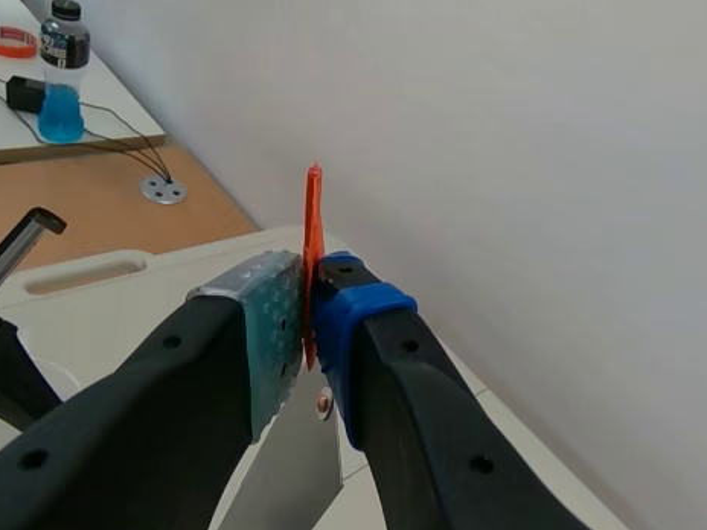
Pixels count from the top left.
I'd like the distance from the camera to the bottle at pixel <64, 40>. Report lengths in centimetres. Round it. ~87 centimeters
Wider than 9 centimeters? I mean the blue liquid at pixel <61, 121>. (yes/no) no
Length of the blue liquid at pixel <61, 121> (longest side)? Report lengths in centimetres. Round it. ~9 centimeters
